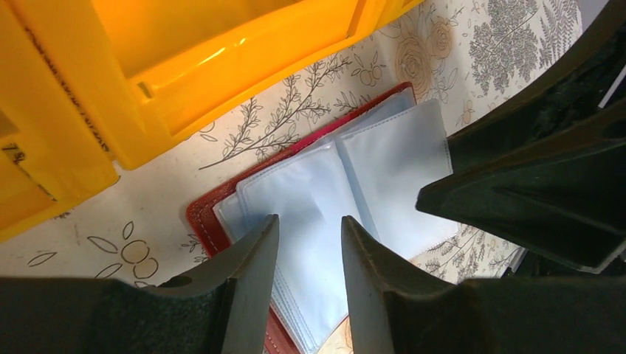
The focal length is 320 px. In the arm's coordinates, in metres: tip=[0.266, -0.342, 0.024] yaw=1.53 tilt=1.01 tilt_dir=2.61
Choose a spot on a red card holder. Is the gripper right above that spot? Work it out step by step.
Red card holder: pixel (203, 220)
Going straight down, the gripper lands at: (294, 216)
Error right in the picture ~ -0.045 m
Error up in the picture ~ 0.001 m
Picture right, in the arm's axes = (cos(yaw), sin(yaw)) = (cos(1.53), sin(1.53)) = (0.041, 0.999)
Picture up, in the arm's axes = (-sin(yaw), cos(yaw)) = (-0.999, 0.041)
Move = error right * picture right + error up * picture up = -0.045 * (0.041, 0.999) + 0.001 * (-0.999, 0.041) = (-0.003, -0.045) m
Goal = tip + move = (0.266, -0.342) + (-0.003, -0.045) = (0.263, -0.387) m
Distance to move = sqrt((-0.003)**2 + (-0.045)**2) = 0.045 m
Lined up (within 0.02 m)? 0.045 >= 0.02, so no
